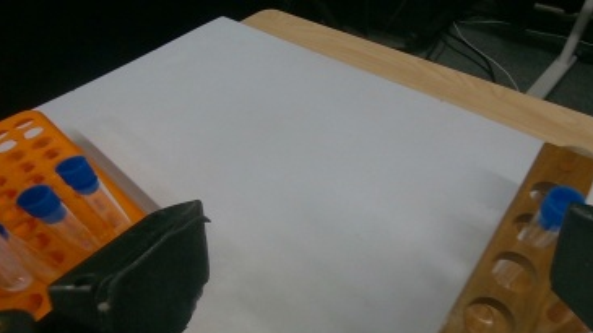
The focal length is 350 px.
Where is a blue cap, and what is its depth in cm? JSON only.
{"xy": [75, 172], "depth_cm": 19.8}
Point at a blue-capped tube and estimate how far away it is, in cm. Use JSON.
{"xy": [39, 202], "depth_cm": 18.7}
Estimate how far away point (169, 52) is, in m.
0.511
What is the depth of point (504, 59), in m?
1.593
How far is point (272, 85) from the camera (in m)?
0.443
